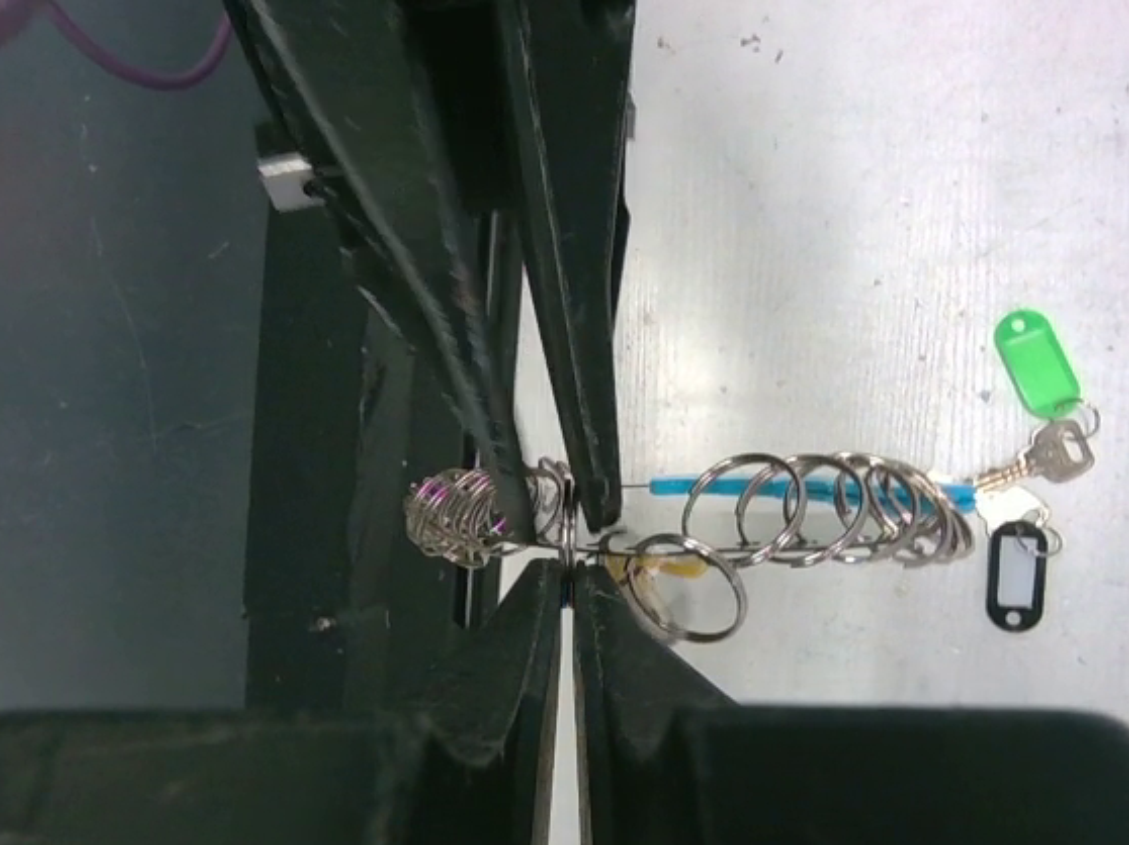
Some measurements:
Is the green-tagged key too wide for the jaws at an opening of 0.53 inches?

yes

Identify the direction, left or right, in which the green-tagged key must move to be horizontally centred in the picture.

left

